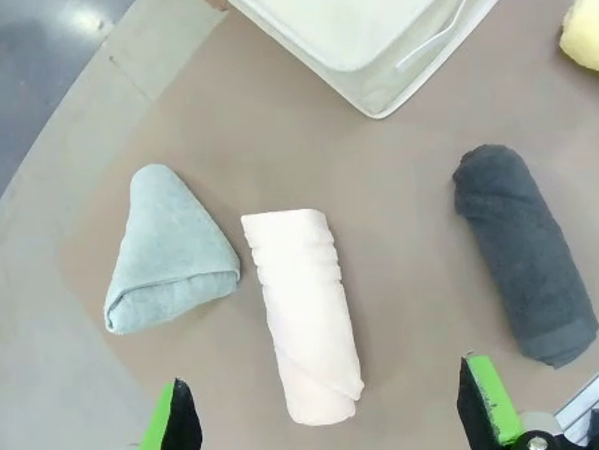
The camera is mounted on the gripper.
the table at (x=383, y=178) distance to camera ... 504mm
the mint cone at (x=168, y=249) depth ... 454mm
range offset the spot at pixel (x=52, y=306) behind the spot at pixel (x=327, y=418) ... 1335mm
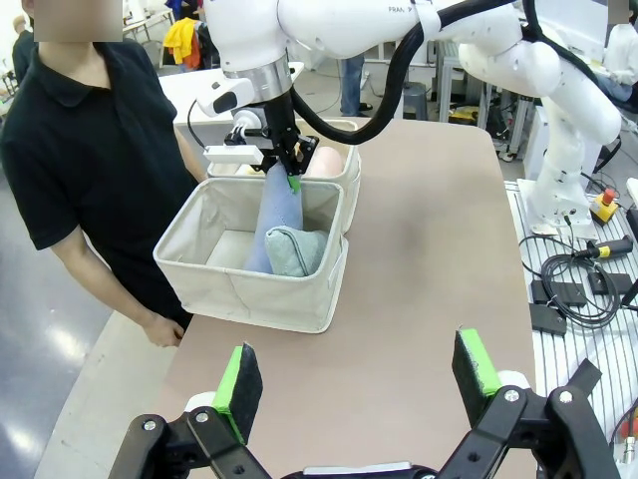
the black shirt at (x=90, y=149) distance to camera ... 522mm
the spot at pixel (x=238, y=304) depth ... 562mm
